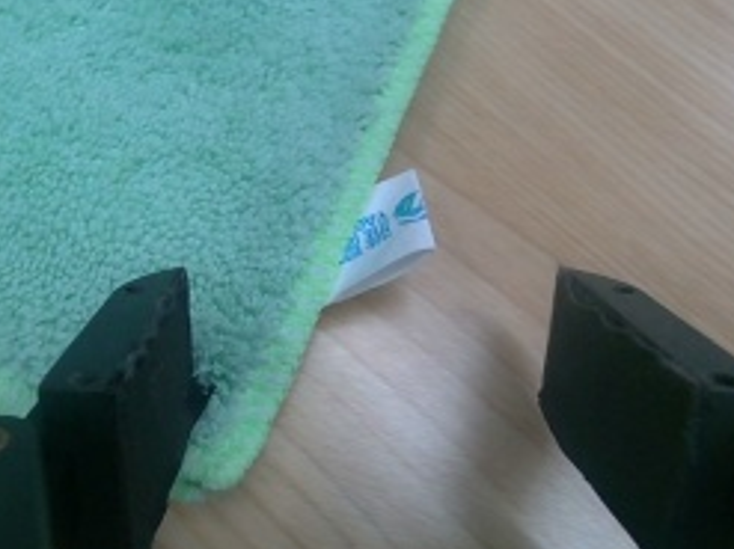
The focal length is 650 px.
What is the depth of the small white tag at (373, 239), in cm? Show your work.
True span ≈ 1.4 cm
Opposite edges: (362, 212), (391, 281)
Span in pixels = sqrt((391 - 362)^2 + (281 - 212)^2) = 75 px
Depth = focal length * true span / span in pixels = 650 * 1.4 / 75 = 12.1 cm
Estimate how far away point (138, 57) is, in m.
0.13
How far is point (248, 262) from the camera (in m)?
0.11
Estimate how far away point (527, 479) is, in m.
0.11
